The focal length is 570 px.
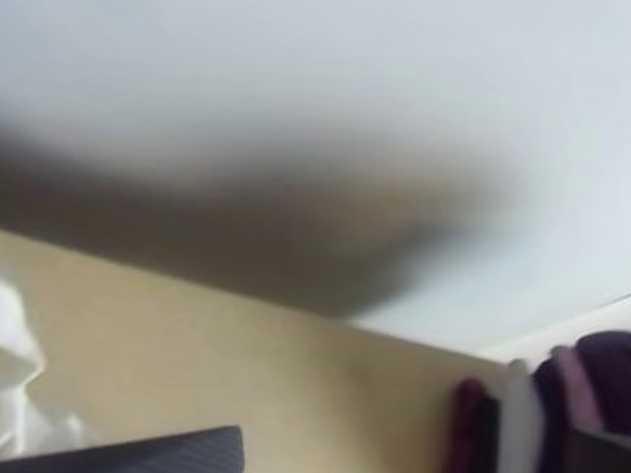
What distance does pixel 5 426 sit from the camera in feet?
0.744

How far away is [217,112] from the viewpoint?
1.287 ft

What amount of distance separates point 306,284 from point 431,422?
0.250 m

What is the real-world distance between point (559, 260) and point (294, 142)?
42.8cm

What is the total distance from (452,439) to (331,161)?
268mm

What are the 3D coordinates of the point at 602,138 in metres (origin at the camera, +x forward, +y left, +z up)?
(0.463, -0.255, 0.095)

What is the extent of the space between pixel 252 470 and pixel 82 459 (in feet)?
0.882

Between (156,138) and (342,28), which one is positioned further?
(156,138)

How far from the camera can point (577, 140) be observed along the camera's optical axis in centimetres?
46.5

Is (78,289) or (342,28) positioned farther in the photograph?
(342,28)

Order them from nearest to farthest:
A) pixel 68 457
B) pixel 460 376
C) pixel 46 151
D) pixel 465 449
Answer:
pixel 68 457, pixel 46 151, pixel 465 449, pixel 460 376

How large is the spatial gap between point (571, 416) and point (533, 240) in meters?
0.275

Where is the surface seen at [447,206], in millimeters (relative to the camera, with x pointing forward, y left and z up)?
(548, -129, 31)

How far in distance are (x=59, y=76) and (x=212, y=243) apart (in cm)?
25.5

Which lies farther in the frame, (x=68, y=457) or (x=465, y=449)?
(x=465, y=449)

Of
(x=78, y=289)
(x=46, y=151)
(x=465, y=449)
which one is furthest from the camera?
(x=465, y=449)

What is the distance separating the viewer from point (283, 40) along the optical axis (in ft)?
1.125

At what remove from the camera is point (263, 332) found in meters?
0.379

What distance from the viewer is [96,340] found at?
0.285 meters

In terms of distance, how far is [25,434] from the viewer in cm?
23.2

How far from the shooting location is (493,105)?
419 millimetres

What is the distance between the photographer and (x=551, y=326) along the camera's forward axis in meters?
0.929

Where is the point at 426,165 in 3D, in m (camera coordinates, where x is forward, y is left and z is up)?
(0.482, -0.094, 0.063)
